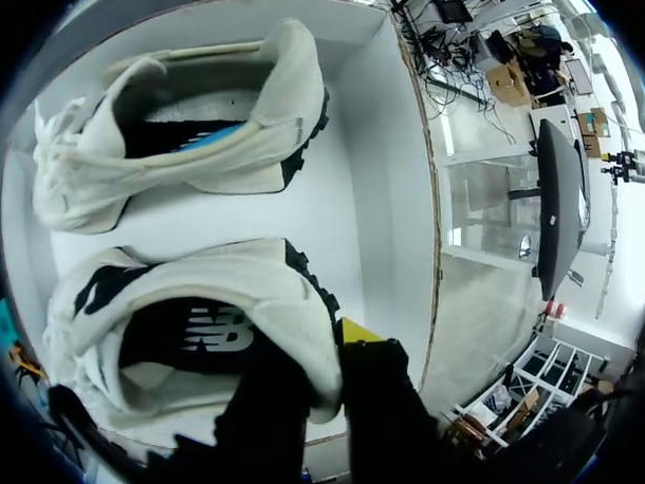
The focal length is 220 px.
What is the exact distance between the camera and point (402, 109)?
108 millimetres

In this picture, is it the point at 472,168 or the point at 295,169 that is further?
the point at 472,168

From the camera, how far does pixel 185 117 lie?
0.397 ft

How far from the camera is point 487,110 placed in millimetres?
1242

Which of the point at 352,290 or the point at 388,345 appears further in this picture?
the point at 352,290

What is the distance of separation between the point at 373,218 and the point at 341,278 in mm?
67

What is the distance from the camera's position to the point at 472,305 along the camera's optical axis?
1468mm

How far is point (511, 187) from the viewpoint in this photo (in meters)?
1.418

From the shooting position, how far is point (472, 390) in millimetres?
1863

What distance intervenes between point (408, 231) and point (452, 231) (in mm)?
1270

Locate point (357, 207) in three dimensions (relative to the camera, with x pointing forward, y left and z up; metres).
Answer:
(0.190, -0.031, 0.030)

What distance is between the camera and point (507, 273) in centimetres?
161.3

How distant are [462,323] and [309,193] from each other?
6.099 ft

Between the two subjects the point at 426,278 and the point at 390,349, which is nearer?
the point at 390,349

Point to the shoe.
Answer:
(281, 294)

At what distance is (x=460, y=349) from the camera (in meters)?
1.534

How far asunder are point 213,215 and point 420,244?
0.513 ft

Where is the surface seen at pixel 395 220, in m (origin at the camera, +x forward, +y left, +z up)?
(0.138, -0.047, 0.014)
